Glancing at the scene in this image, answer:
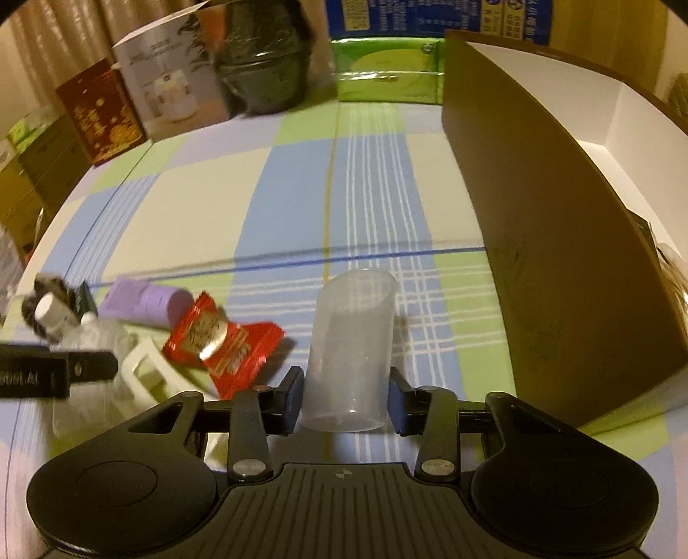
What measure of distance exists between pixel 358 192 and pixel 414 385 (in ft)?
0.55

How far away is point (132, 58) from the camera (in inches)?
10.61

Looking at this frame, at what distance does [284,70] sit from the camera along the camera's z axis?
326 mm

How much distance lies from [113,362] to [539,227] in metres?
0.22

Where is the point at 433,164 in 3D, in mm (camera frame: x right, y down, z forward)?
(86, -126, 273)

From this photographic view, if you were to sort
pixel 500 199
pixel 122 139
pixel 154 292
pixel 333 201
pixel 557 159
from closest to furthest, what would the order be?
pixel 557 159 < pixel 500 199 < pixel 154 292 < pixel 333 201 < pixel 122 139

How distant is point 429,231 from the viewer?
227mm

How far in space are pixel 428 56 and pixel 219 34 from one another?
26.2cm

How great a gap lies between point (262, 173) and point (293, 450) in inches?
9.84

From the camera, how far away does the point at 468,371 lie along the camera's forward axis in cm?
16.6

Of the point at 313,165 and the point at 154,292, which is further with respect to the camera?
the point at 313,165

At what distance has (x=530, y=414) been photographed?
0.237ft

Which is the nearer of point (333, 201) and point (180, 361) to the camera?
point (180, 361)

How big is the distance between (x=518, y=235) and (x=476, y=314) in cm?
5.8

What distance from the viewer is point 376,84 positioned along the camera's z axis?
1.126 ft

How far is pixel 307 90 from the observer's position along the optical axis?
388 mm

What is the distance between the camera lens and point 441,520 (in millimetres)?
43

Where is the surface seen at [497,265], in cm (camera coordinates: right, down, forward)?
(9.7, -2.1, 18.3)

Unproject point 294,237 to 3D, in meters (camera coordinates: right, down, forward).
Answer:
(-0.034, -0.047, 0.237)

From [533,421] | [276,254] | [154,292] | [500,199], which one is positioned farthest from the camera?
[276,254]

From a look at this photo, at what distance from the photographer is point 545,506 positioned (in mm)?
40

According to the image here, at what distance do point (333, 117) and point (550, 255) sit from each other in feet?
1.06

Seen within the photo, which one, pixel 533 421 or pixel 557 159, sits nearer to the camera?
pixel 533 421
